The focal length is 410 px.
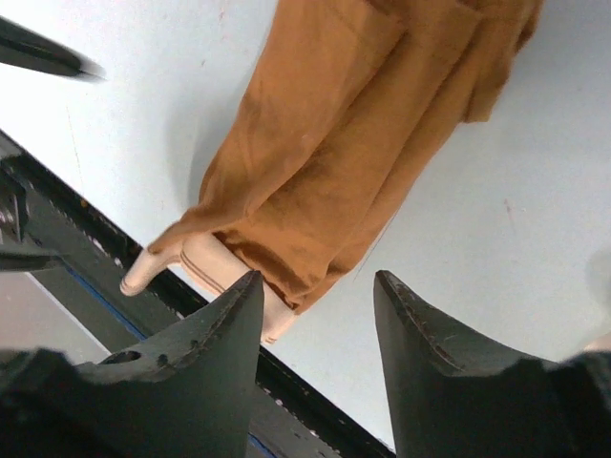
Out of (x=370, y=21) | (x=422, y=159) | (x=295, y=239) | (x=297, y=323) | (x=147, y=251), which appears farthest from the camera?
(x=297, y=323)

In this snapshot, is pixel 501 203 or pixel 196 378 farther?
pixel 501 203

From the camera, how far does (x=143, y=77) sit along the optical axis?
261 millimetres

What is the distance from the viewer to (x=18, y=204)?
404 millimetres

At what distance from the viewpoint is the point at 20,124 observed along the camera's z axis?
0.365 metres

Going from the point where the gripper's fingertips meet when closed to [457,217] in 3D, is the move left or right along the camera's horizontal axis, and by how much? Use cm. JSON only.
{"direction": "right", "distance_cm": 6.4}

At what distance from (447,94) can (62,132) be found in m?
0.312

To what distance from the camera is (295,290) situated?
0.220 meters

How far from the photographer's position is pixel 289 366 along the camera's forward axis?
280mm

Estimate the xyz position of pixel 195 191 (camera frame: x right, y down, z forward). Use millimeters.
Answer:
(-72, -25, 272)

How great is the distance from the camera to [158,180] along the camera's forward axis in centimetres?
28.8

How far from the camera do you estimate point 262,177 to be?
0.657 feet

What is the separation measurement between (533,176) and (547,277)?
44mm

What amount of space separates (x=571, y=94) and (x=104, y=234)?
34.5cm

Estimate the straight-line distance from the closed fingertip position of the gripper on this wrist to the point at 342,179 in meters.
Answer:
0.048

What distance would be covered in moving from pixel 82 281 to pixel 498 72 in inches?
15.65

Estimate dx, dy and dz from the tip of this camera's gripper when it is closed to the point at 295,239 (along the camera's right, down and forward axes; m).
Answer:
(-0.010, -0.013, 0.053)

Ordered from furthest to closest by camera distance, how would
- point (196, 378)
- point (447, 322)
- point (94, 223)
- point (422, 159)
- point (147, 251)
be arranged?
1. point (94, 223)
2. point (147, 251)
3. point (422, 159)
4. point (447, 322)
5. point (196, 378)

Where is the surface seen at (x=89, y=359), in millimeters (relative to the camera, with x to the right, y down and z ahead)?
(-235, 142, 451)

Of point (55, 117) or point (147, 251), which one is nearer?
point (147, 251)

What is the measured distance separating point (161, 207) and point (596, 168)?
0.849 feet

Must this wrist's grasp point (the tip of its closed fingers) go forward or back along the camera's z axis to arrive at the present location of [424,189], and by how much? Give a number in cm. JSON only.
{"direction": "forward", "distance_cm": 3.7}

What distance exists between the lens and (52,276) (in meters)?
0.427

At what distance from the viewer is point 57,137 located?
0.340m

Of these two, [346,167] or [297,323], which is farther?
[297,323]

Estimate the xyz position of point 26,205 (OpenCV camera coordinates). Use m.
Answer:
(-0.274, -0.023, 0.411)

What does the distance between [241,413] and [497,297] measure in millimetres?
137
